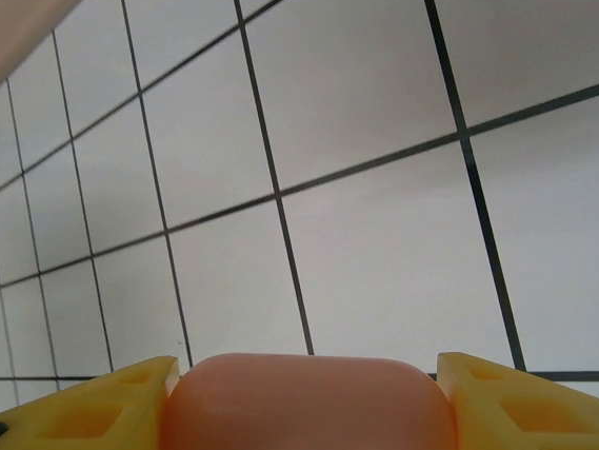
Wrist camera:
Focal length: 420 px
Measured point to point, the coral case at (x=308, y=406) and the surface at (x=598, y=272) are 12.8 cm apart.
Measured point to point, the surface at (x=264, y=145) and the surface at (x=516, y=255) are 13.7 cm apart.
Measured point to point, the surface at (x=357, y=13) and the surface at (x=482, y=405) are 18.2 cm apart.
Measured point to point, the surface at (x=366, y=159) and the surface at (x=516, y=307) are 9.0 cm apart.
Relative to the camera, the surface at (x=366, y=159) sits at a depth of 19.7 cm.
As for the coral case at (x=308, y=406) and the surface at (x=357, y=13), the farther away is the surface at (x=357, y=13).
